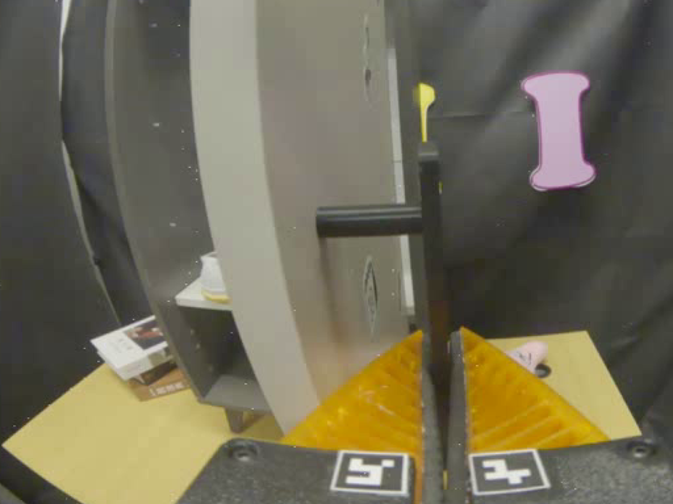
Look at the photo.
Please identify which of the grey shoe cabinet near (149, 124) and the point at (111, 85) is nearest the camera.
point at (111, 85)
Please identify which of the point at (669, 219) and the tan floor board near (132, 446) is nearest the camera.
tan floor board near (132, 446)
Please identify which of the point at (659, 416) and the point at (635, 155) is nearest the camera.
point at (635, 155)
